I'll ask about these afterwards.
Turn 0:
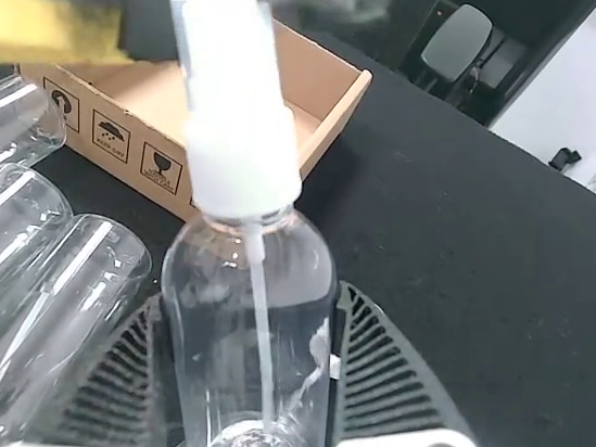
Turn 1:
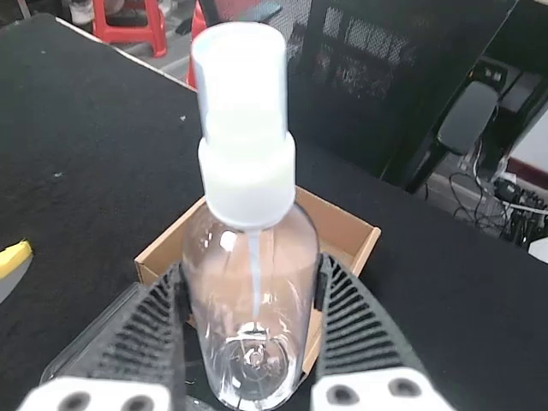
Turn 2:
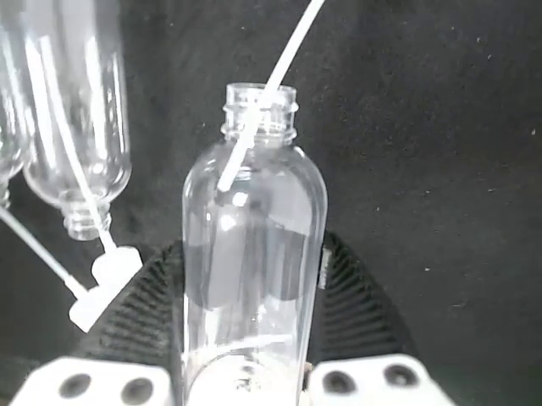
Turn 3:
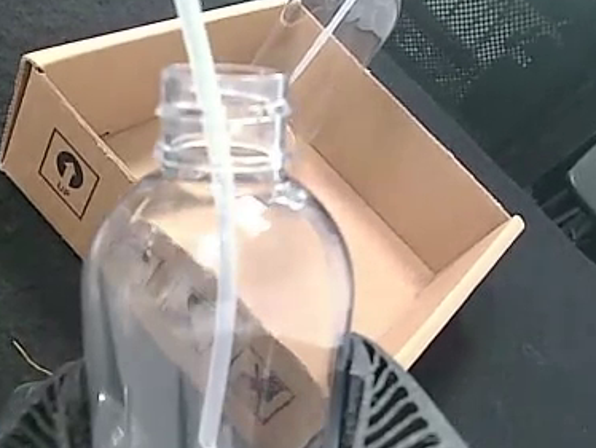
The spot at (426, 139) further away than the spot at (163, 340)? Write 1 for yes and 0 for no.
1
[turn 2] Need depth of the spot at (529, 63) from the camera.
156 millimetres
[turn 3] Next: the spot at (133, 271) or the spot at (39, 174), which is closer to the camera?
the spot at (133, 271)
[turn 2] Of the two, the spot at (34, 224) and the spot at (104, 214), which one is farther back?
the spot at (34, 224)
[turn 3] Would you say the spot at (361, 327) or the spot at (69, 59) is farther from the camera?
the spot at (361, 327)
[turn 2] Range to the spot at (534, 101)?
162 millimetres
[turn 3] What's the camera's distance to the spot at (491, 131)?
610 millimetres
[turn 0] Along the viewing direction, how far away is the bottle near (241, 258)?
99 millimetres
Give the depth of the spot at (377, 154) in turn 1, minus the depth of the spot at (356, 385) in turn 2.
584 millimetres
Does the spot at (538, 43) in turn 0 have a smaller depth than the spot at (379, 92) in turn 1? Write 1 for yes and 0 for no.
0
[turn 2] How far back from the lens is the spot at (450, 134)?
170 millimetres
